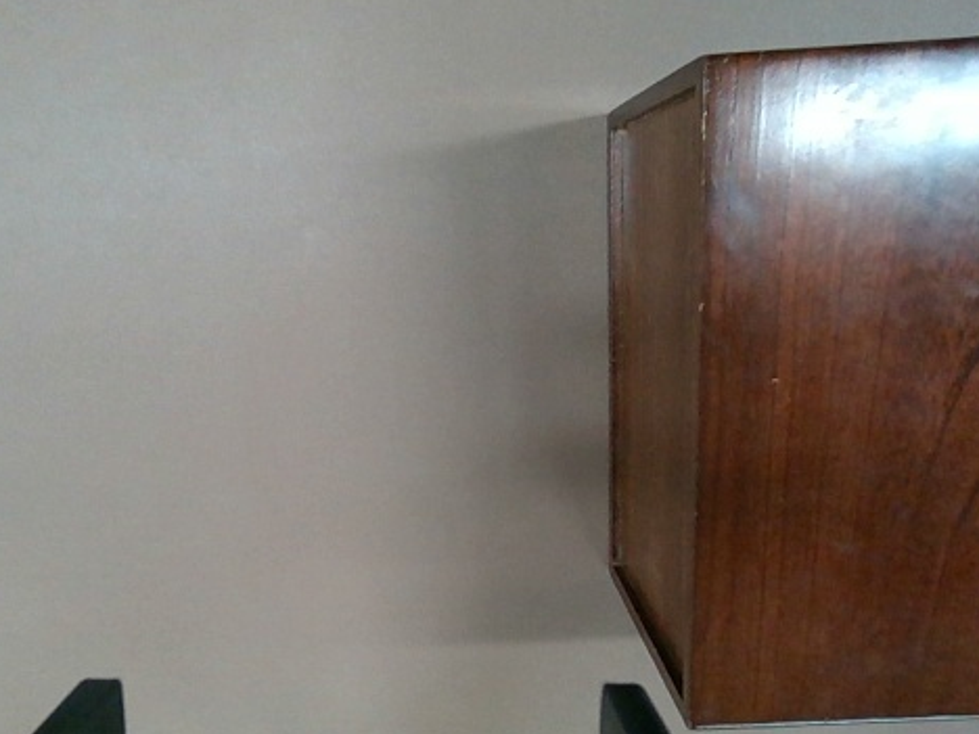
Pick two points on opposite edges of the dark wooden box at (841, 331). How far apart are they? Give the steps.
Actual span ≈ 33.7 cm
Opposite edges: (840, 48), (844, 717)
Span in the image = √((844 − 840)² + (717 − 48)²) = 669 px
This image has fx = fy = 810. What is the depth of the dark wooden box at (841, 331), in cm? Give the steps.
Depth = focal length × actual span ÷ span in the image = 810 × 33.7 ÷ 669 = 40.8 cm
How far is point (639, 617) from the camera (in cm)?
54.6
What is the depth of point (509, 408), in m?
0.618
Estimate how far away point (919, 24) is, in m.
0.548
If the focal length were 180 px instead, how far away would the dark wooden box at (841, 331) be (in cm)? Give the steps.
Depth = focal length × actual span ÷ span in the image = 180 × 33.7 ÷ 669 = 9.1 cm
